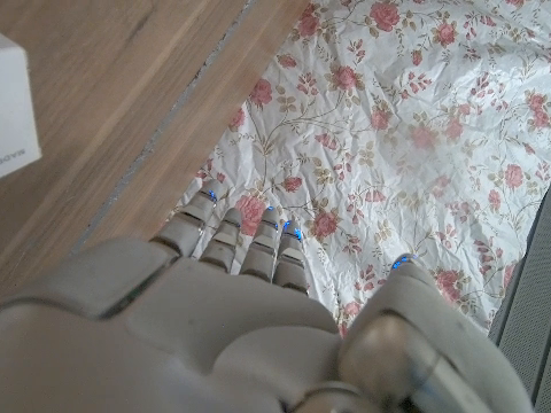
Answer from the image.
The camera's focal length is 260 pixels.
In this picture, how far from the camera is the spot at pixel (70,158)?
It's about 19.6 centimetres away.
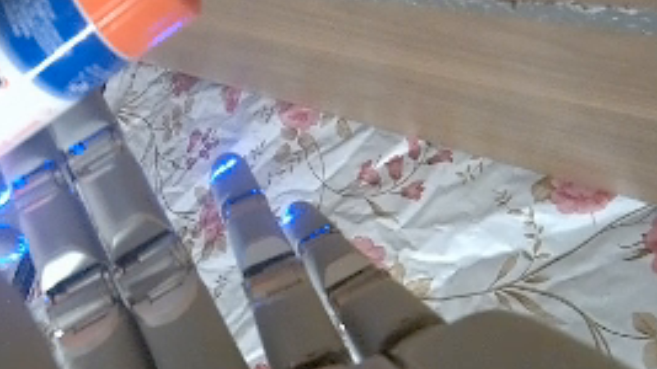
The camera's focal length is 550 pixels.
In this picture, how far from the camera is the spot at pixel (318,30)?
It's about 40.6 centimetres away.
